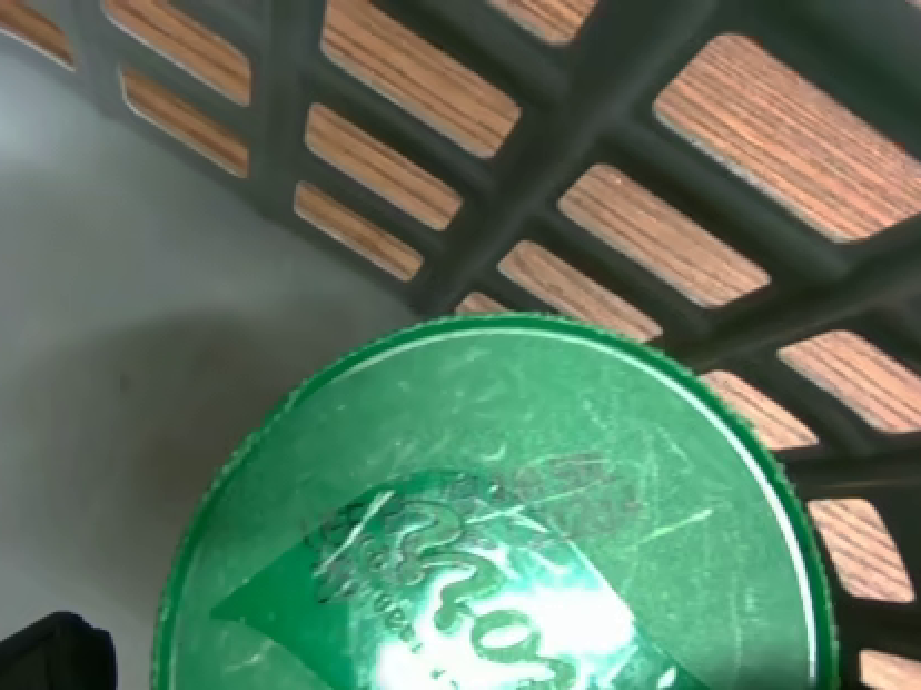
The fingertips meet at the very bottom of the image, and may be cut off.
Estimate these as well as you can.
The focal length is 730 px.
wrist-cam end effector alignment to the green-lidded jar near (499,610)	10 mm right, 24 mm up
